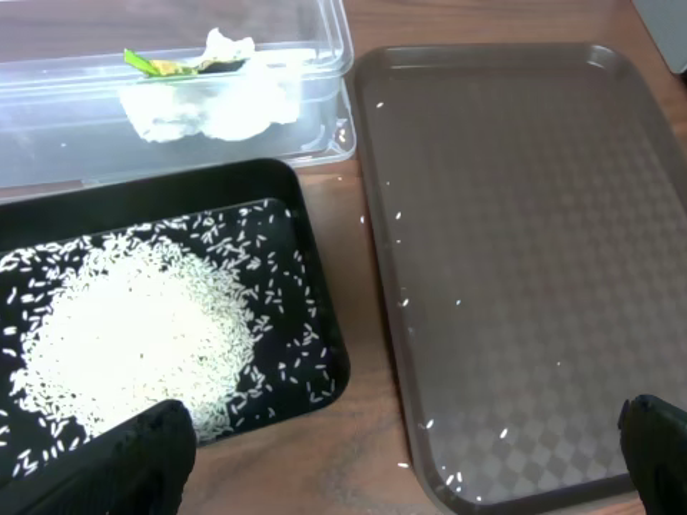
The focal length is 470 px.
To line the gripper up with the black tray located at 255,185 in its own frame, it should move 0.116 metres left and 0.035 metres down.
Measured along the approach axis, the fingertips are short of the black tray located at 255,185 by 0.277 metres.
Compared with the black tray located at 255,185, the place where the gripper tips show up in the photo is lower.
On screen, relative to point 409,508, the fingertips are higher.
